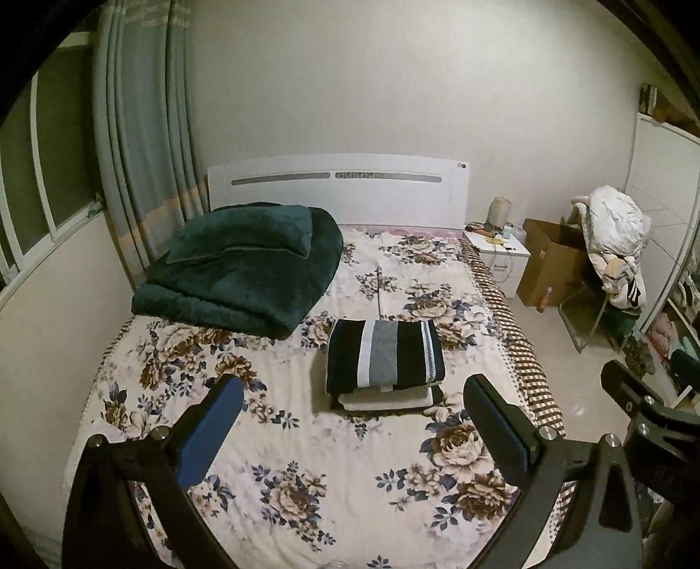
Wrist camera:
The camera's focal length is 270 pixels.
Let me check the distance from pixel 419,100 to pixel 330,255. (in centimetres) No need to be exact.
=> That's roughly 103 centimetres.
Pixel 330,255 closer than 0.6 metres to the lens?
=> no
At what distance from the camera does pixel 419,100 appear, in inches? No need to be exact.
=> Its depth is about 46 inches.
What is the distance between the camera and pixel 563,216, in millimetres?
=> 1496 millimetres from the camera.
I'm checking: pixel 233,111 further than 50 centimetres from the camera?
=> yes
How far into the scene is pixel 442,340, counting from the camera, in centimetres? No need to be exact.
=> Roughly 87 centimetres from the viewpoint.
